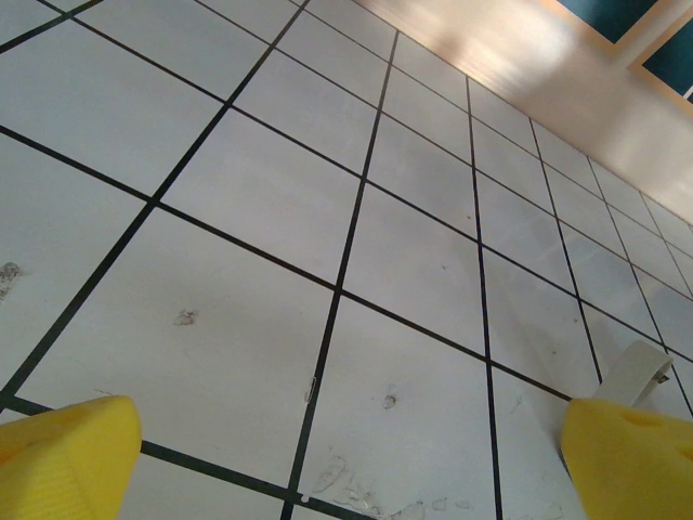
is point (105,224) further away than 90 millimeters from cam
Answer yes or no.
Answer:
yes
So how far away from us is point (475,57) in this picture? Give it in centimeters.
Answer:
Point (475,57) appears at a camera distance of 50.8 centimeters.
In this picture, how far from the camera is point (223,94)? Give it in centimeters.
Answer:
From the lens, point (223,94) is about 27.3 centimeters away.
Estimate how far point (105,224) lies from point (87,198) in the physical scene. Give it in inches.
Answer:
The segment joining point (87,198) and point (105,224) has a length of 0.6 inches.
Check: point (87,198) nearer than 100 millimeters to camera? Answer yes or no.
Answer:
no
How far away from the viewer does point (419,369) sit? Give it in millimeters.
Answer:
Measured from the camera, point (419,369) is 220 millimeters away.
